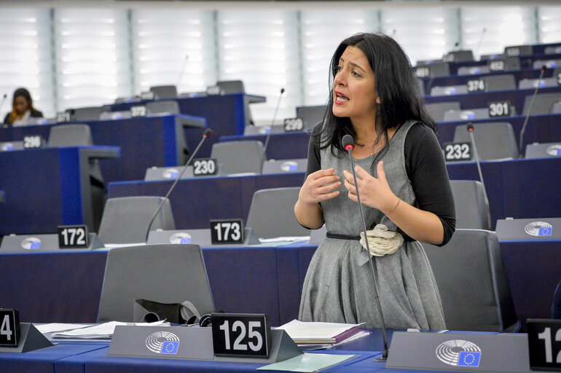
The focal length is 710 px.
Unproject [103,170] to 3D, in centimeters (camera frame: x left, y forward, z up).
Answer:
(161, 641, 14)

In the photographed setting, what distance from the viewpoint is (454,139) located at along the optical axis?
16.5 feet

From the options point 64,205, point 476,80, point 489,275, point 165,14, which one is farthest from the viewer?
point 165,14

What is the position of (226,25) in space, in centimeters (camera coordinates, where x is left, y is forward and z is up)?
(88, 1145, 260)

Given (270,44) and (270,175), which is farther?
(270,44)

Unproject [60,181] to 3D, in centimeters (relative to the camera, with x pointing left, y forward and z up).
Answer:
(163, 523, 3)

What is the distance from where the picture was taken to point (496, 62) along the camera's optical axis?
29.1 feet

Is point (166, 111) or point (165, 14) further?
point (165, 14)

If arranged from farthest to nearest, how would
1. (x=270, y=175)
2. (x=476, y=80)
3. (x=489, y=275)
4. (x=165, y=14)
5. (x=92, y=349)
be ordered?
(x=165, y=14), (x=476, y=80), (x=270, y=175), (x=489, y=275), (x=92, y=349)

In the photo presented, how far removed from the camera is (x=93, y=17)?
10883mm

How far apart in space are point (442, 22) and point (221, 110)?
19.7ft

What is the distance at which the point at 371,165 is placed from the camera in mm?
1503

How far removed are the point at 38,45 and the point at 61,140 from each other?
4829 millimetres

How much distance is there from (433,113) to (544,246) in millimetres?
1026

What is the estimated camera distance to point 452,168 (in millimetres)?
3922

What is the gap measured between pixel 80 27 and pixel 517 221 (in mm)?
9478

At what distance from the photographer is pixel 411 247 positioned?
152cm

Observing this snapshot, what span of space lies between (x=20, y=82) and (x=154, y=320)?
9.72 meters

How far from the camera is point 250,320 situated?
112 cm

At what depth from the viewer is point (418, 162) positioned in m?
1.47

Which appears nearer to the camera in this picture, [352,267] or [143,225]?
[352,267]

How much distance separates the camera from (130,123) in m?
6.36

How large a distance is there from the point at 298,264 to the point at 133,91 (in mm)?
8978
